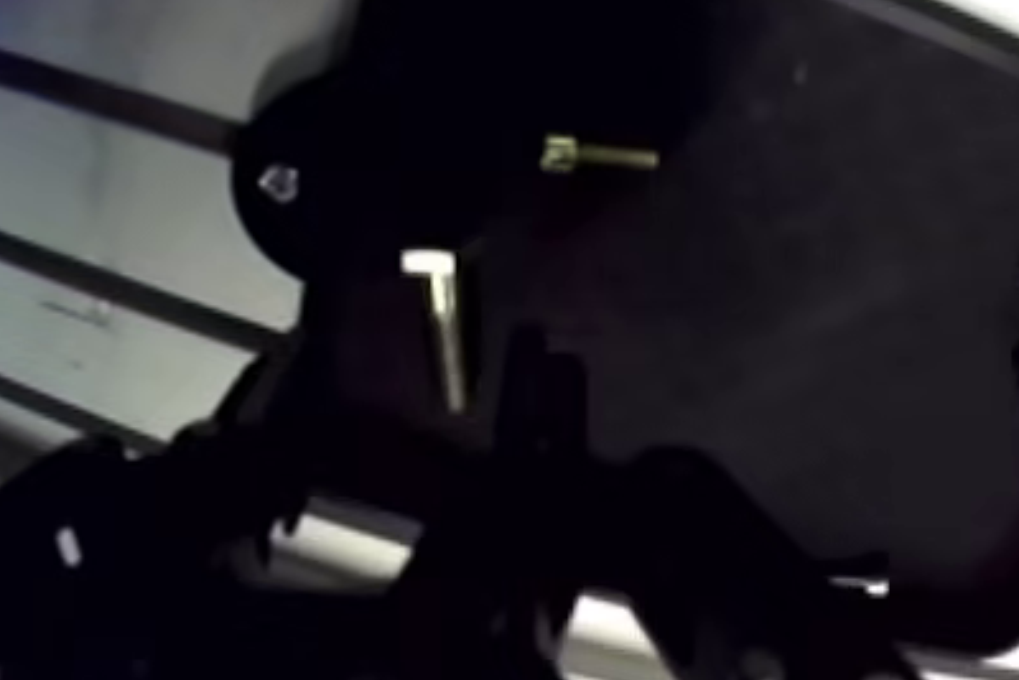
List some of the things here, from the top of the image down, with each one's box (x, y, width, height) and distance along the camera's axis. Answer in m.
- brass screw: [540, 135, 120, 41]; 0.179 m
- silver bolt: [257, 166, 44, 38]; 0.191 m
- silver bolt: [403, 250, 66, 165]; 0.185 m

